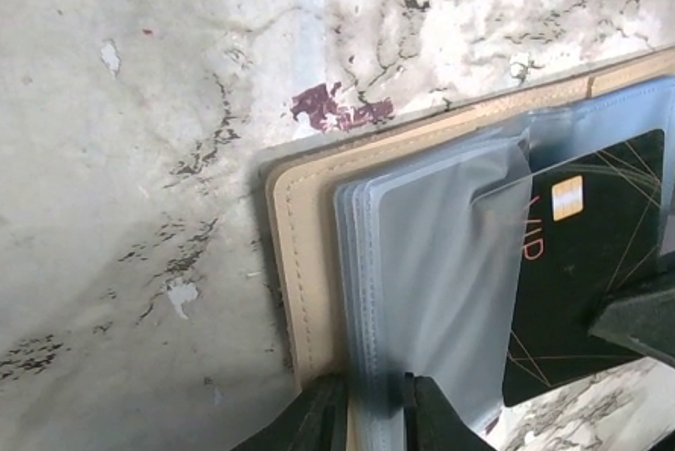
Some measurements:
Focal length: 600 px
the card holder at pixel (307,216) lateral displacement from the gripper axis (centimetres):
1.3 left
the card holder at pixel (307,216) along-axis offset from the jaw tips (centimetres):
1.3
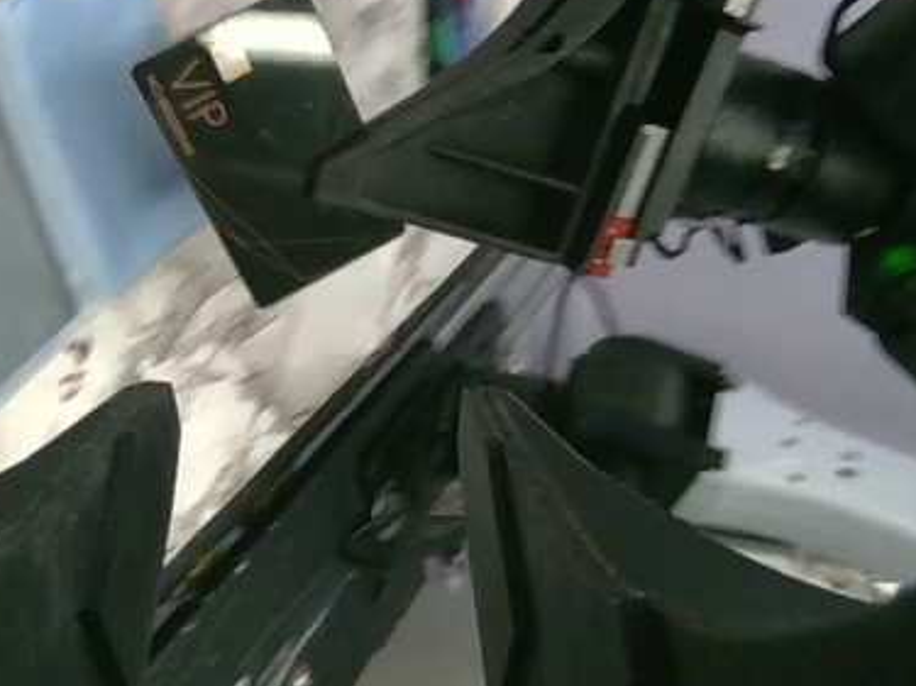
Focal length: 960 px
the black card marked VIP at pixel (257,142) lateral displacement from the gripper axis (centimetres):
2.3 left
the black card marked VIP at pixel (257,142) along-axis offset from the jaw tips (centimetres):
12.9
